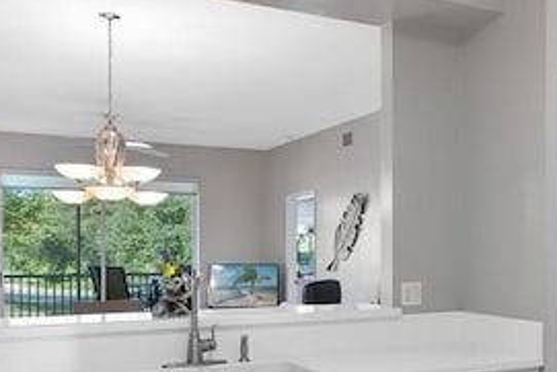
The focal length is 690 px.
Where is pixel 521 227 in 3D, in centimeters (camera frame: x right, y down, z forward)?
(110, 18, 303)

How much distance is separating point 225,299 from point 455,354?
6.24 metres

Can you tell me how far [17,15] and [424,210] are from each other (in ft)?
8.67

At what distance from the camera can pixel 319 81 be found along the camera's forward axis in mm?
5752

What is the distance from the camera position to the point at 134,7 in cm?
419

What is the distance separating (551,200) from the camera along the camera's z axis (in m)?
2.90

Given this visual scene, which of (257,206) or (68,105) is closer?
(68,105)

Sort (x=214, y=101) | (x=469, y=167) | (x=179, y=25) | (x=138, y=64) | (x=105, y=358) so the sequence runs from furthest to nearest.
(x=214, y=101)
(x=138, y=64)
(x=179, y=25)
(x=469, y=167)
(x=105, y=358)

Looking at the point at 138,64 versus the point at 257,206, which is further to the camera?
the point at 257,206

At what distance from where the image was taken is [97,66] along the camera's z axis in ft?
18.4

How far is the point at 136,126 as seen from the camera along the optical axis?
26.8 feet

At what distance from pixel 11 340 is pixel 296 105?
4447 mm

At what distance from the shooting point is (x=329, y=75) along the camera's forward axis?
5542 mm

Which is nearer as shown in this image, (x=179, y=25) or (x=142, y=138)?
(x=179, y=25)

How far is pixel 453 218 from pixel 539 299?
2.19ft

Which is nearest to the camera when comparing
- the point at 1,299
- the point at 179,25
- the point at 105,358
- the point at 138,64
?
the point at 105,358

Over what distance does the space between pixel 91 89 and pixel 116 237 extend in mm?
3317

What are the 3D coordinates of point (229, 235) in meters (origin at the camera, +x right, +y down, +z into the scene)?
(-0.62, 0.67, 9.45)

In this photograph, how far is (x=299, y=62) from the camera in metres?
5.22

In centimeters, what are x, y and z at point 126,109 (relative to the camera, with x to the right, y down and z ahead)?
(-144, -72, 729)

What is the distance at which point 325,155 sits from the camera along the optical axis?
7.90 m

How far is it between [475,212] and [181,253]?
6.56m

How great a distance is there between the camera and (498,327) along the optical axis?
308cm
